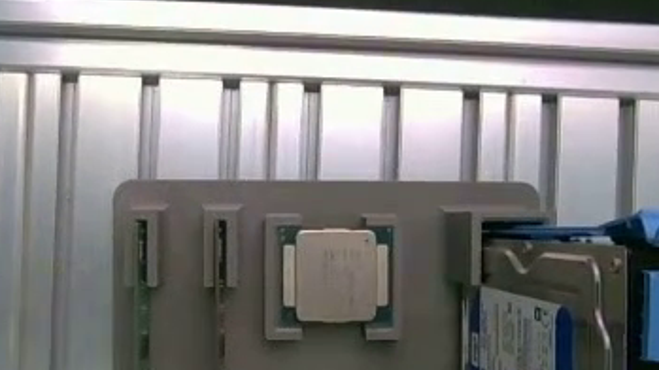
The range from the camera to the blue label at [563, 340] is 251 mm.
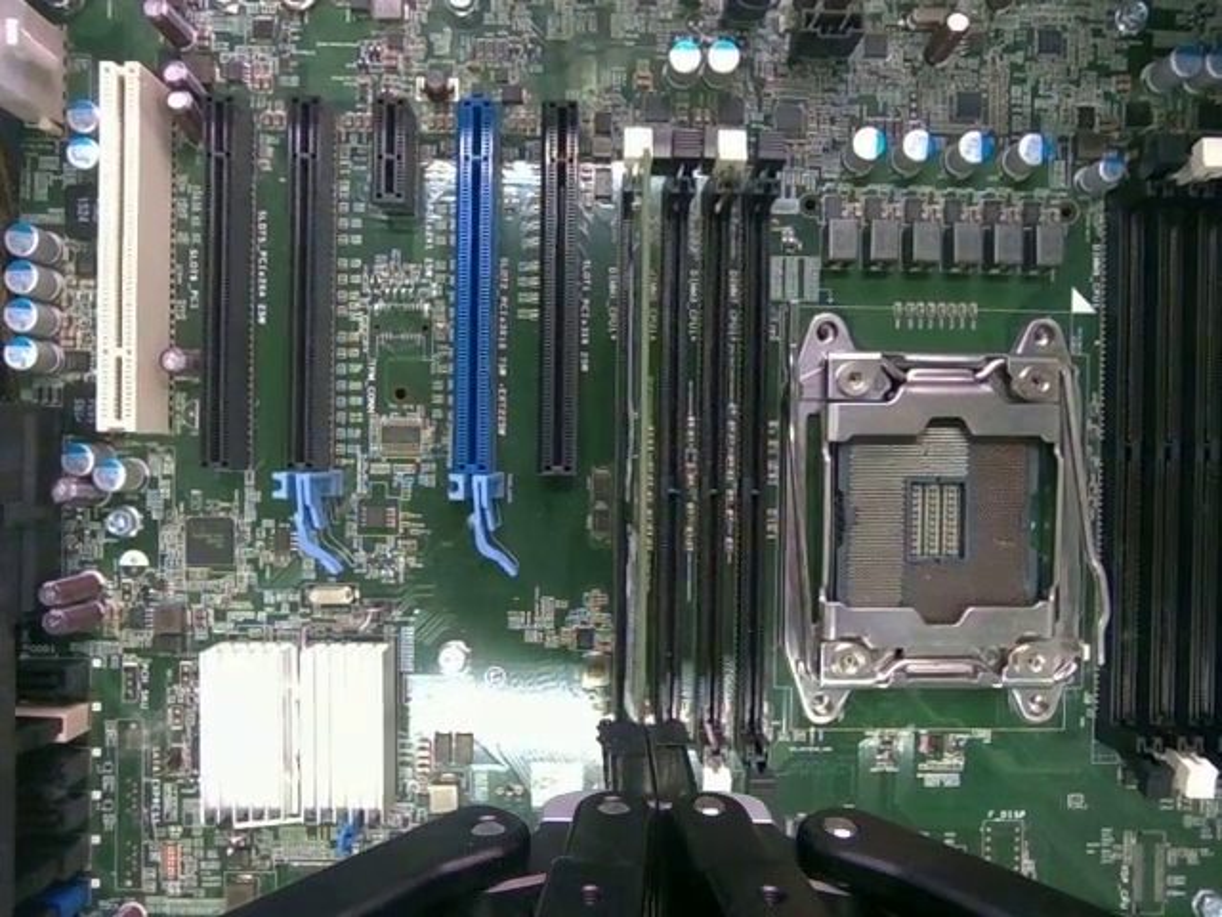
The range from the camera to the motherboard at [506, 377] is 190 mm.
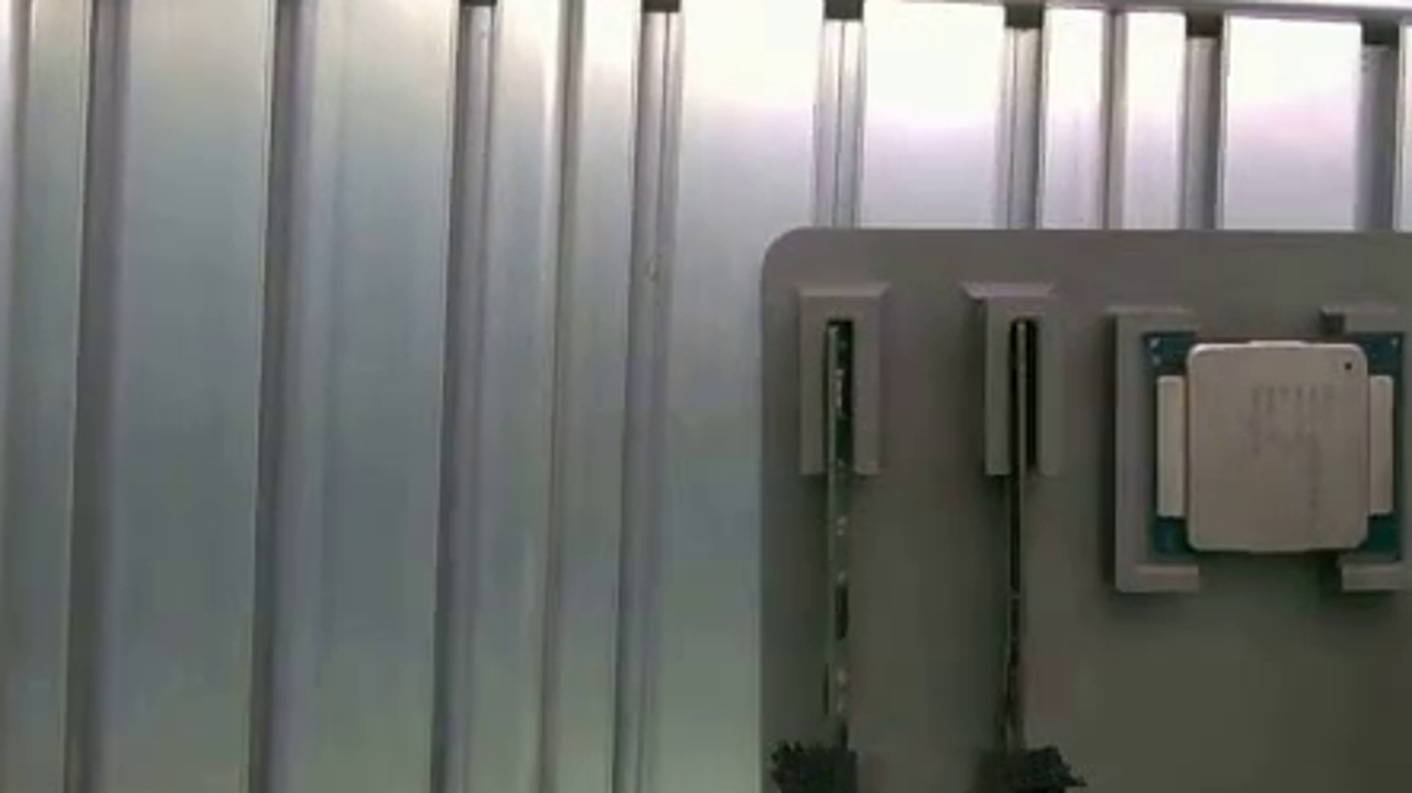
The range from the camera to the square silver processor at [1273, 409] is 255 mm.
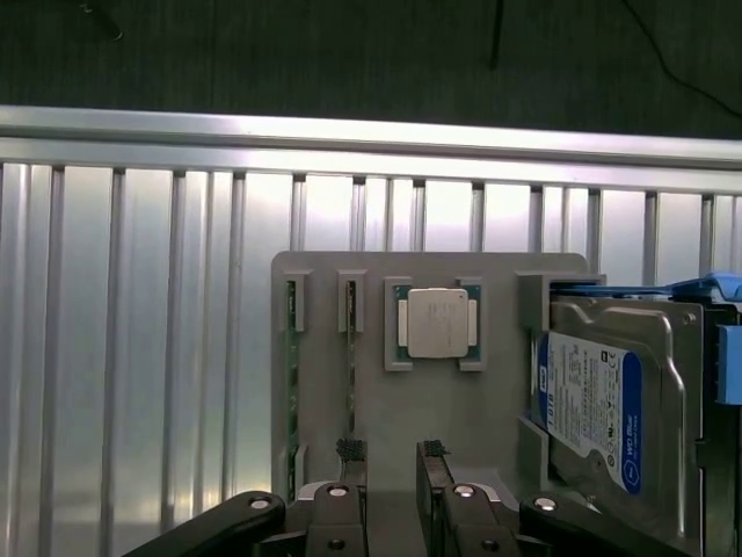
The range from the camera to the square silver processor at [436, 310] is 283 mm.
